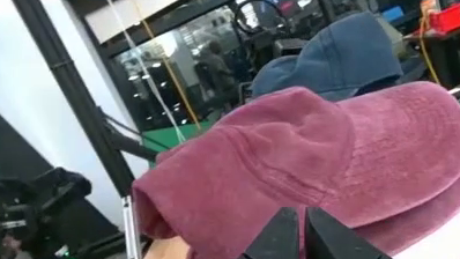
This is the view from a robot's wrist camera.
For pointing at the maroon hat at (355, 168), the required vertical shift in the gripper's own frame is down.
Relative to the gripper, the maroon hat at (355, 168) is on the right.
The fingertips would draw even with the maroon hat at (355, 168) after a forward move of 9.3 cm.
